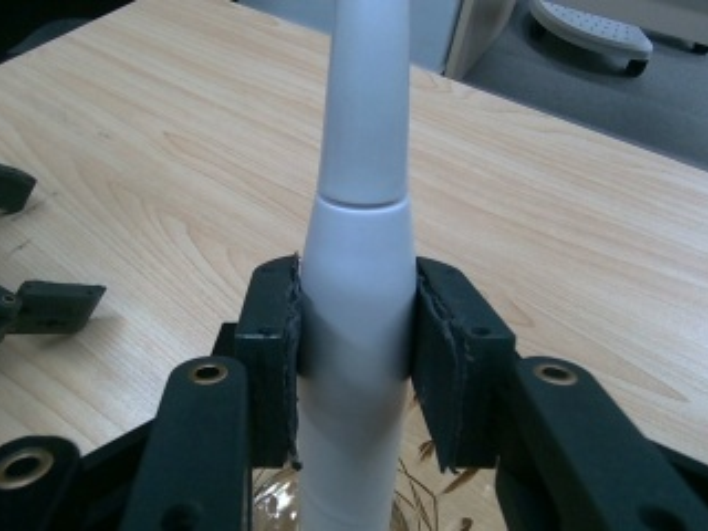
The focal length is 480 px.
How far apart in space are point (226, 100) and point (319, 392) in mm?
295

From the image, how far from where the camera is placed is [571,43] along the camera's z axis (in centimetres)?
164.2

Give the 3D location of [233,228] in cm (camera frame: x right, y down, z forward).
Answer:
(-6.8, -2.0, 26.6)

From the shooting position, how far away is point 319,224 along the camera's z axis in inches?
3.45

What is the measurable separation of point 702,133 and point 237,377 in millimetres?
1676

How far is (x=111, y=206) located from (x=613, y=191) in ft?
1.014

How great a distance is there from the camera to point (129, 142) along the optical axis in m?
0.301

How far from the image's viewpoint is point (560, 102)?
142.0 centimetres

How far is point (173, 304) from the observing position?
0.761ft

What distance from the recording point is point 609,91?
1.480 m

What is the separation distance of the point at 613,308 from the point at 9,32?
5.109 ft

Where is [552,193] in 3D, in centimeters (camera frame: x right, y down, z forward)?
(12.3, -4.5, 31.1)

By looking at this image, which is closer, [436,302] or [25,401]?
[436,302]

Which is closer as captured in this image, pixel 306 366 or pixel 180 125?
pixel 306 366

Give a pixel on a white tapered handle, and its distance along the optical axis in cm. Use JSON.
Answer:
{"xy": [359, 222], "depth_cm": 8.5}

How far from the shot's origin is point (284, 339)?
0.247 ft

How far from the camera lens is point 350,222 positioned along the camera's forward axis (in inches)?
3.34

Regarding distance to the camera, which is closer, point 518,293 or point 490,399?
point 490,399
